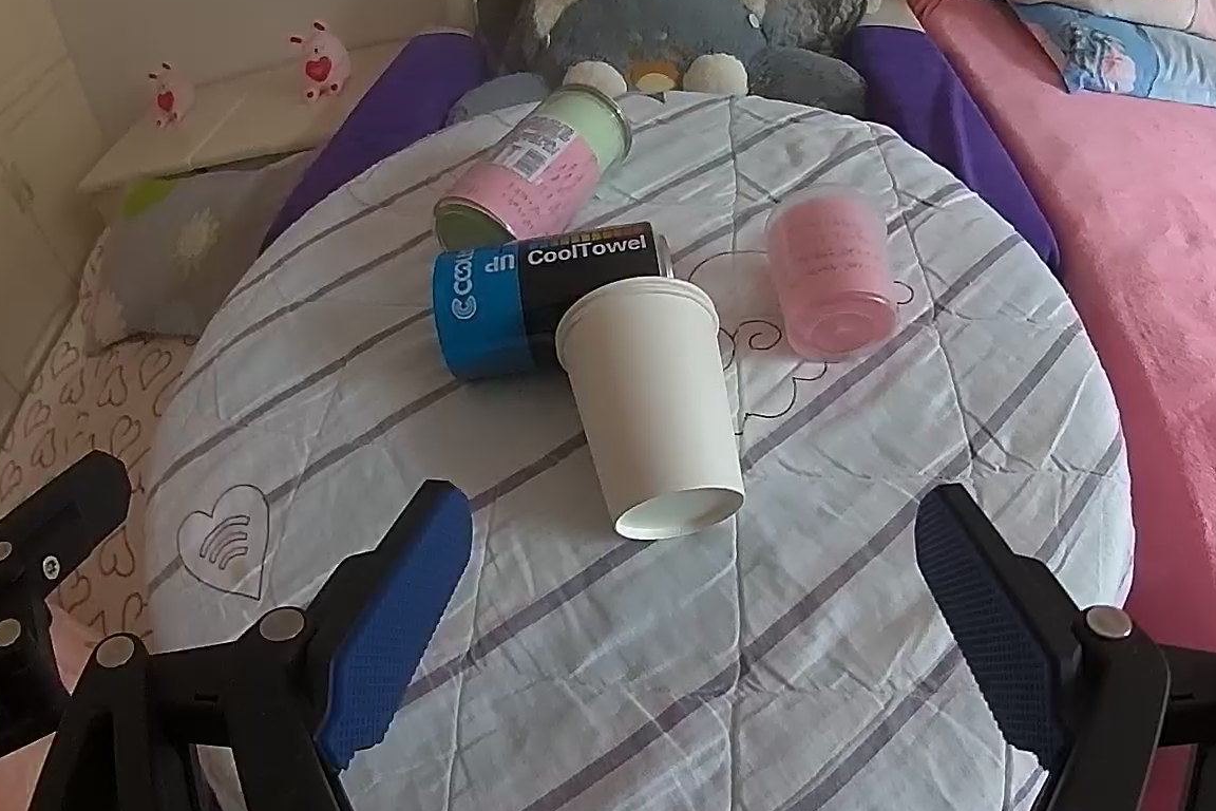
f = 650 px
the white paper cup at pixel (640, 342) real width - 6.0cm
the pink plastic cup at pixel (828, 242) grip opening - 5.6cm
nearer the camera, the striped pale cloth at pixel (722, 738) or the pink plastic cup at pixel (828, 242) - the striped pale cloth
